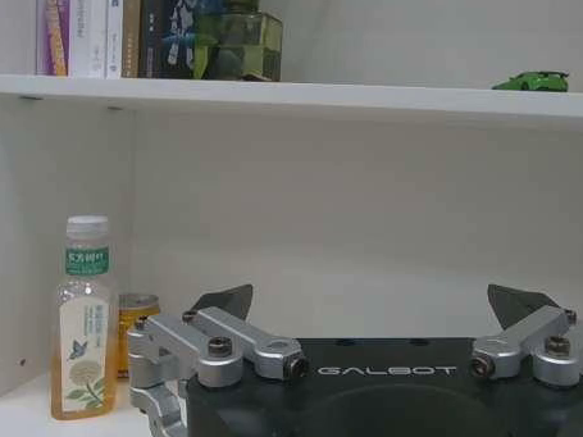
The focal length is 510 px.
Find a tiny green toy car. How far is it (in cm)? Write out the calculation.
Location: (532, 81)
Edge pixels: (504, 82), (566, 82)
Size in the image = 566 - 504 = 62 px
Actual size: about 5.3 cm
Depth = focal length * actual size / size in the image = 510 * 5.3 / 62 = 43.6 cm
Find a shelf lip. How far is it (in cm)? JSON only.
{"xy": [569, 110], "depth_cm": 38.1}
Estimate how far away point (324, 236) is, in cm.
67.6
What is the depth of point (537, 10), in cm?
60.2
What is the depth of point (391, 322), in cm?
66.2
